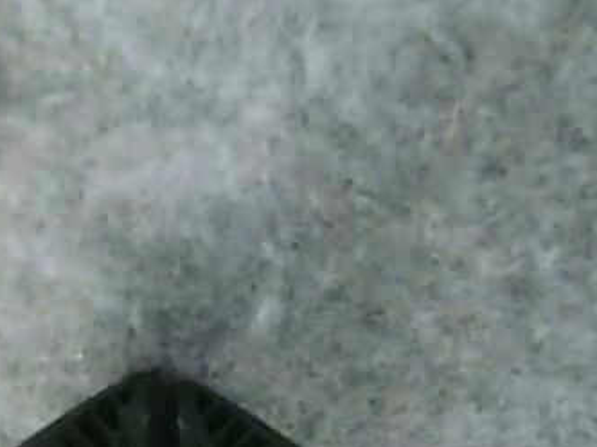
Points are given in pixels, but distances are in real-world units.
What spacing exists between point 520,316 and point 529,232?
13mm

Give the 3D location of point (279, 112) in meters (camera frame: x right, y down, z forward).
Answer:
(-0.003, -0.015, 0.111)

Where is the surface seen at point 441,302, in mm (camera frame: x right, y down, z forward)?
(21, 12, 119)

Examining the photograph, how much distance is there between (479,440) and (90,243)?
0.07 metres

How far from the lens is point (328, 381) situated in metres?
0.12

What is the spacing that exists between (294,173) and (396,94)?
0.02 m

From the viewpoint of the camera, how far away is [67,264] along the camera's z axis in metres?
0.11

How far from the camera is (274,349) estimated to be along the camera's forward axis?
11.8cm

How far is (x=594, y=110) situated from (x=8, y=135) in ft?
0.26

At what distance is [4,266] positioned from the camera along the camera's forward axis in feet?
0.36

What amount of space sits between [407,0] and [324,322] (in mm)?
45

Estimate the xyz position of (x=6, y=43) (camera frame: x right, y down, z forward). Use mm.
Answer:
(-38, -24, 105)

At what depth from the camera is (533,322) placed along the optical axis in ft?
0.40

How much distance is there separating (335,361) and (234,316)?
1.6 cm

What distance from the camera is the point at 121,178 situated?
0.11 metres

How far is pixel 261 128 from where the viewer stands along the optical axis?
0.11m

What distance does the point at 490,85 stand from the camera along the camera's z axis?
0.11 metres

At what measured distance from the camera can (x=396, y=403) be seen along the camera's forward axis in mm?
122
